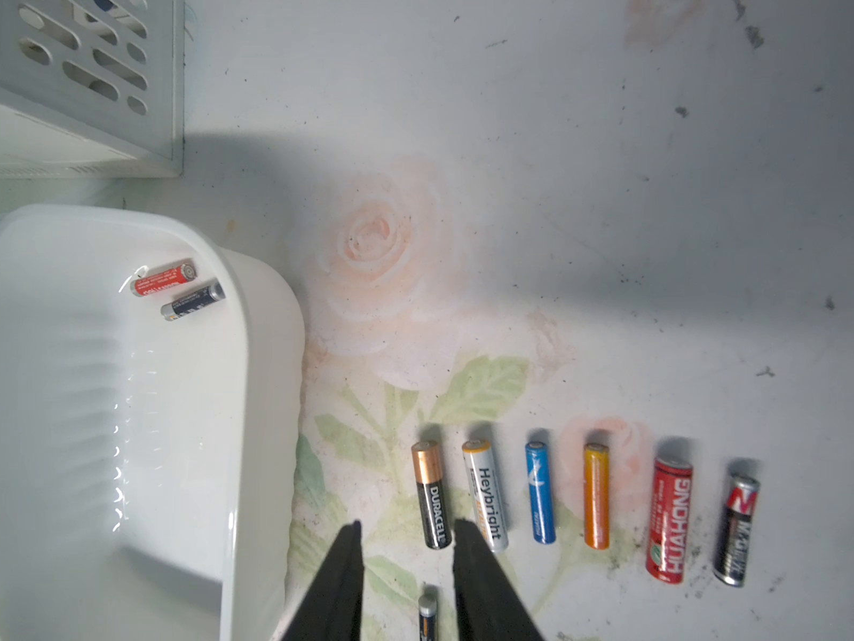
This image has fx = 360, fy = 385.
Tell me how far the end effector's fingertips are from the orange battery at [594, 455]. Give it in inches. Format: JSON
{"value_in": 4.3}
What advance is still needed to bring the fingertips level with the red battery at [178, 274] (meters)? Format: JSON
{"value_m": 0.141}
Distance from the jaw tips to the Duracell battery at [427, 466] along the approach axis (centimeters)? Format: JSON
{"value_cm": 6.8}
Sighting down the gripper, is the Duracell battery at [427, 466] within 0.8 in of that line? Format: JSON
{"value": false}
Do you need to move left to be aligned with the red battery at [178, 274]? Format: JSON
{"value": true}
